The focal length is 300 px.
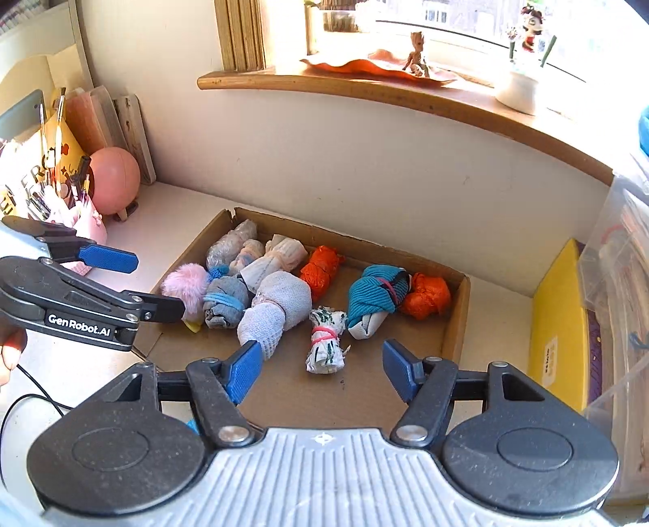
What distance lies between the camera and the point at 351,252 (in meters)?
0.360

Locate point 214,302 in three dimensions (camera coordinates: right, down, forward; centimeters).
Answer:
(-11.0, 2.5, 29.7)

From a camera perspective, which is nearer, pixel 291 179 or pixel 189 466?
pixel 189 466

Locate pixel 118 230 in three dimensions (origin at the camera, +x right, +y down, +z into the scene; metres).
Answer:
(-0.372, -0.088, 0.458)

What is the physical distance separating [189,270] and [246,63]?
25.7 centimetres

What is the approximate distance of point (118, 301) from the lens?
0.132 meters

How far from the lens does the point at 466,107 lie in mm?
210

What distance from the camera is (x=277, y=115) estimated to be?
33.7 cm

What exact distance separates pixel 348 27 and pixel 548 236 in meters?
0.315

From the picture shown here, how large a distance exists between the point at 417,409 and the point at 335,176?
34.2 cm

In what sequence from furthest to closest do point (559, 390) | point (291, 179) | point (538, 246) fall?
point (291, 179) → point (538, 246) → point (559, 390)

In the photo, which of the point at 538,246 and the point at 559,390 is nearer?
the point at 559,390

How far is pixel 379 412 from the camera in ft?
0.868

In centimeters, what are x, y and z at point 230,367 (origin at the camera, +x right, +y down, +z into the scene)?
(-3.1, 3.1, 9.7)

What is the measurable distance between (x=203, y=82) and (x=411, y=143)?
265 millimetres

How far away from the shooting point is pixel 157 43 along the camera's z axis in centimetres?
30.7

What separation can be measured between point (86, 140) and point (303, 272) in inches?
20.63

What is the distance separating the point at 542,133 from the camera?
187 millimetres

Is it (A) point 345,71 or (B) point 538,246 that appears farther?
(B) point 538,246

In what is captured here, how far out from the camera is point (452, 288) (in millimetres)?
321

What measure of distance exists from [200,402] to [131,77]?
1.922ft

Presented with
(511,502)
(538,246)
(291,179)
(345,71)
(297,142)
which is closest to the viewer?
(511,502)

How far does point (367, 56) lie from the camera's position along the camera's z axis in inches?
10.61
